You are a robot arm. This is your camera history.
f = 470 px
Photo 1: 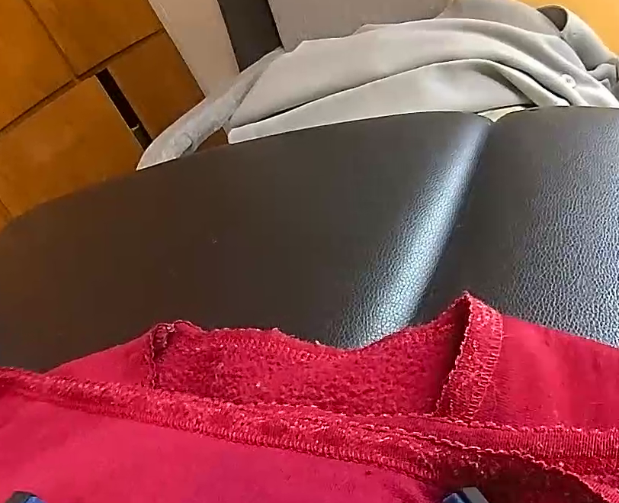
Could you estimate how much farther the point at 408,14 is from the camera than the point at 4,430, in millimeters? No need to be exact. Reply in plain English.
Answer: Relative to the camera, the point at 408,14 is deeper than the point at 4,430 by 613mm.
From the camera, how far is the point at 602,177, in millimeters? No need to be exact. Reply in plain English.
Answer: The range from the camera to the point at 602,177 is 225mm.
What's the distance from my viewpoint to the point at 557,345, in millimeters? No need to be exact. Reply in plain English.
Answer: In this image, the depth of the point at 557,345 is roughly 143mm.
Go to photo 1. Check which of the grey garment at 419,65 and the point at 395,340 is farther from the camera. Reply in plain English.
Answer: Between the grey garment at 419,65 and the point at 395,340, the one lying at greater depth is the grey garment at 419,65.
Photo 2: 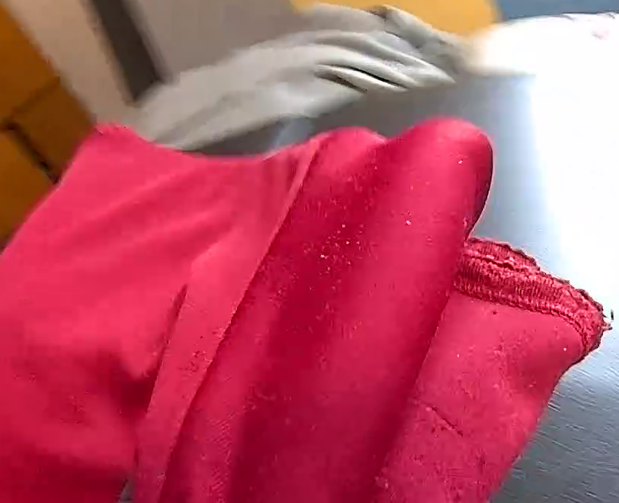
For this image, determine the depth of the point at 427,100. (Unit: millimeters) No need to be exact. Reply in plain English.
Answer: The point at 427,100 has a depth from the camera of 457mm.
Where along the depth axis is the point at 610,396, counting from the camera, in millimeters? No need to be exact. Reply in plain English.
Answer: The camera is separated from the point at 610,396 by 163mm.
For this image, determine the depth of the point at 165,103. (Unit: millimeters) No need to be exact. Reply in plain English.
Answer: Relative to the camera, the point at 165,103 sits at a depth of 1016mm.
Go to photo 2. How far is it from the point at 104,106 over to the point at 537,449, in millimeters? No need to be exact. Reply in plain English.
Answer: A string stretched from the point at 104,106 to the point at 537,449 would measure 1671mm.
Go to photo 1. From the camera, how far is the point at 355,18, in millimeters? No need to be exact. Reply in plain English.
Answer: From where the picture was taken, the point at 355,18 is about 845mm away.
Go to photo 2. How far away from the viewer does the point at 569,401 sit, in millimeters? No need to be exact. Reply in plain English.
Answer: The depth of the point at 569,401 is 170mm.
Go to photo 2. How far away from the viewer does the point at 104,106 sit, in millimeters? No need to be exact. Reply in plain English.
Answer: The camera's distance to the point at 104,106 comes out to 1496mm.
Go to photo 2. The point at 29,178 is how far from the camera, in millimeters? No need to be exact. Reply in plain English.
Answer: The depth at the point at 29,178 is 1180mm.
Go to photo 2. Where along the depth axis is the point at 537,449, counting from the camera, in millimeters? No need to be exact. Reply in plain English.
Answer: The z-distance from the camera to the point at 537,449 is 159mm.
